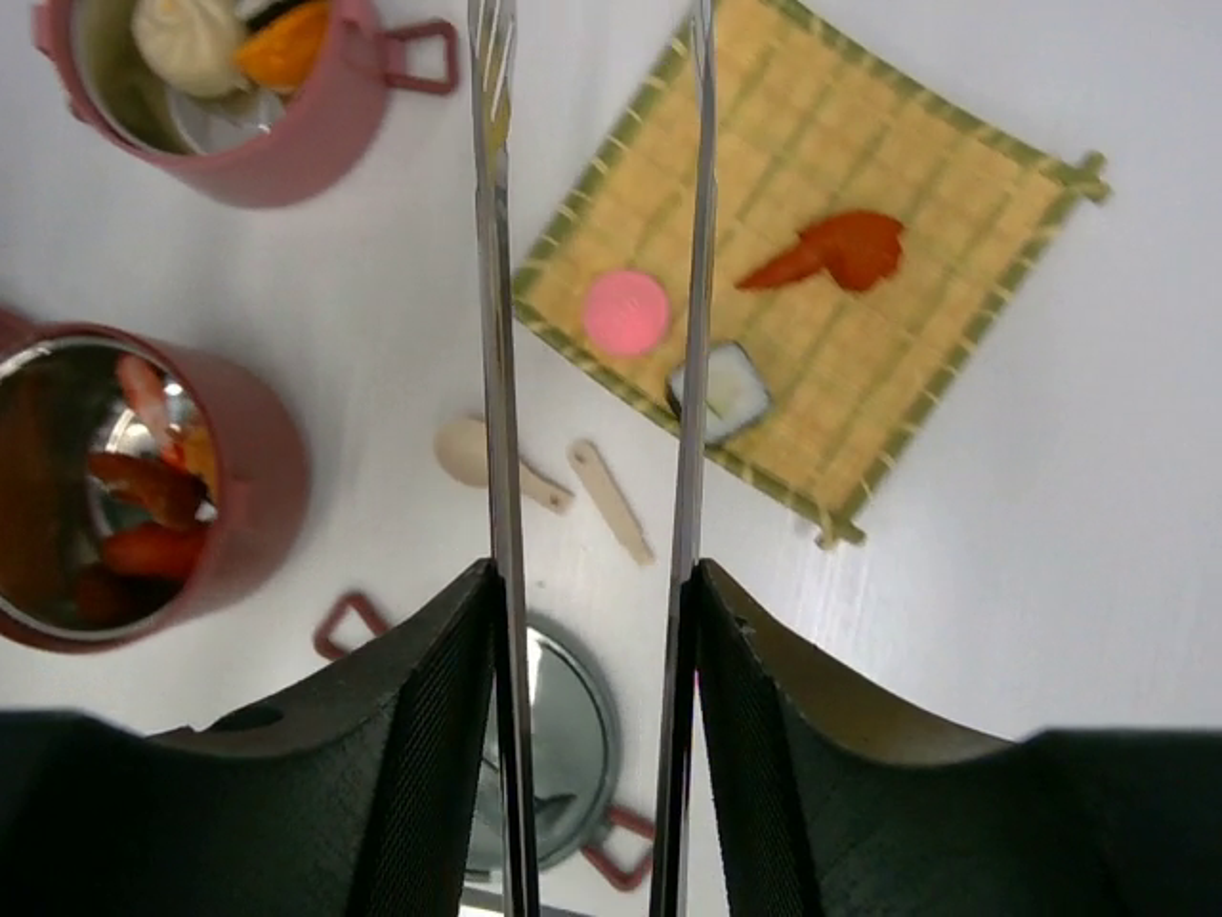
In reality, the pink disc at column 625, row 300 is 4.1 centimetres wide.
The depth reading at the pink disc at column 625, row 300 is 37.8 centimetres.
